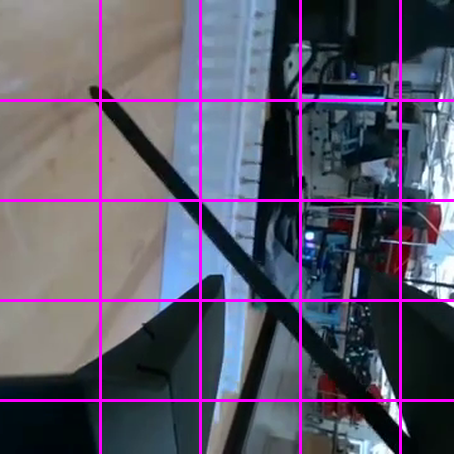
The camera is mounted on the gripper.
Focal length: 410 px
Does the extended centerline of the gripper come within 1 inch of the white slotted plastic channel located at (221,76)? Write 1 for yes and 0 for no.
0
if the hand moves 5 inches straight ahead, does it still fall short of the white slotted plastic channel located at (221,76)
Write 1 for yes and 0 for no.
1
